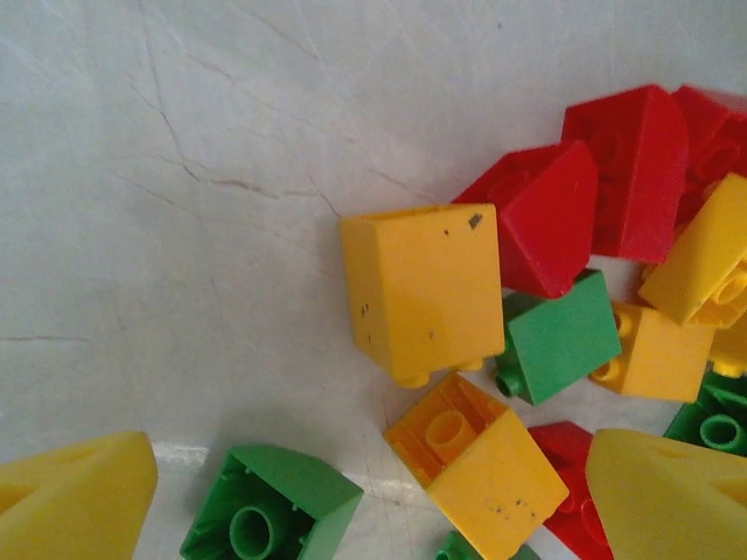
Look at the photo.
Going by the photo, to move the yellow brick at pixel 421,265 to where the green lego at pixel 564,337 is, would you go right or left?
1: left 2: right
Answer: 2: right
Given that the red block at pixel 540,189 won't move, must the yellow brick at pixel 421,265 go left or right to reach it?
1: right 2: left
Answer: 1: right
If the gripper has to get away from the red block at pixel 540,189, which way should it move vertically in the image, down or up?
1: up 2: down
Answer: 2: down
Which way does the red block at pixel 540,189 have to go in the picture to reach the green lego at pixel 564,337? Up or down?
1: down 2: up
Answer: 1: down
